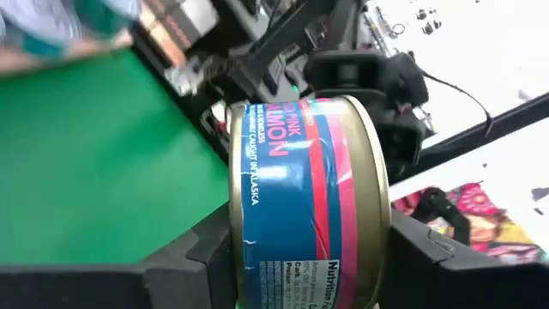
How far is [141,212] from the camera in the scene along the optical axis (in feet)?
1.243

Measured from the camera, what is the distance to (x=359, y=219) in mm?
78

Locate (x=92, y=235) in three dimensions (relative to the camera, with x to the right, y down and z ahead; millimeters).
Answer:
(-207, 88, 308)

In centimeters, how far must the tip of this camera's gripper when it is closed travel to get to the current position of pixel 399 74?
26.3

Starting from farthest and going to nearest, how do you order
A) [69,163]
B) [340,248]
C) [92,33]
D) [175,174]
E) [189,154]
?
[189,154] → [175,174] → [92,33] → [69,163] → [340,248]

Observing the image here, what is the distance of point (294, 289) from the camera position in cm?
8.1

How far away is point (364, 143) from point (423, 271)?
0.038 m

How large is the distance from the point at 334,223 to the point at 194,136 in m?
0.531

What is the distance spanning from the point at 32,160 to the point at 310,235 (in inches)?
13.58

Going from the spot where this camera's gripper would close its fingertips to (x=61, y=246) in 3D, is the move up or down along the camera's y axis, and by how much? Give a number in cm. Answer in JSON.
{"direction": "down", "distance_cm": 7.2}

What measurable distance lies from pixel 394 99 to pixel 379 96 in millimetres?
97

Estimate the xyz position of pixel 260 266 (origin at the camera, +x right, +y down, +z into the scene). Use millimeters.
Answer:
(-5, 31, 78)

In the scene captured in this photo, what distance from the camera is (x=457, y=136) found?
0.561 meters

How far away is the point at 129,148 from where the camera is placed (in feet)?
1.348

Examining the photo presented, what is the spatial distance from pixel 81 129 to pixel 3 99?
78 millimetres

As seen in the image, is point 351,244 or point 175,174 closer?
point 351,244

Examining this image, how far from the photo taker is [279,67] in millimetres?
1166

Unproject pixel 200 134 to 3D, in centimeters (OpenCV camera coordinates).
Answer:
(-16.3, -4.8, 59.2)

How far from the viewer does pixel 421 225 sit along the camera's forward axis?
0.077 metres

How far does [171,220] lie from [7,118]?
0.224m

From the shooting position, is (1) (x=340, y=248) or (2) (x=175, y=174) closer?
(1) (x=340, y=248)

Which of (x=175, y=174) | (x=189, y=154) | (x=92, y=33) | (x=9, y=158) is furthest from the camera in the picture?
(x=189, y=154)

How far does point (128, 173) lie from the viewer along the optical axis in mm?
389

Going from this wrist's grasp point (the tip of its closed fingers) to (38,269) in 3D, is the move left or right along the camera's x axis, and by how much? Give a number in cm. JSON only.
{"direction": "left", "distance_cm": 4.0}

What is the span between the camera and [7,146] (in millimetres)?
278

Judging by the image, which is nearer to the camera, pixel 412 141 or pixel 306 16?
pixel 412 141

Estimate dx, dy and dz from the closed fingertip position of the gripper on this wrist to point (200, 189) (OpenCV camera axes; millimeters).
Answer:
(-151, 40, 400)
